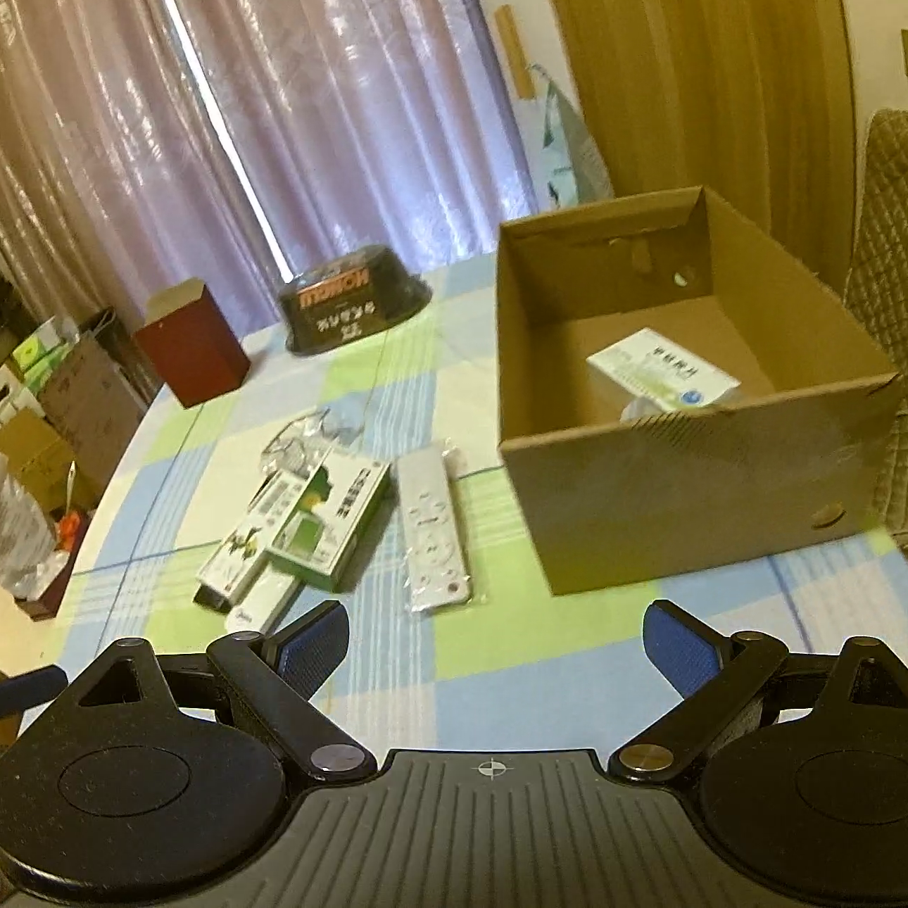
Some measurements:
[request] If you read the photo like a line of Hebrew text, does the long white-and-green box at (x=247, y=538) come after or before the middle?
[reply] after
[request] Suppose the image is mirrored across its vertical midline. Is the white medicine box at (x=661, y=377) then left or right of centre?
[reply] left
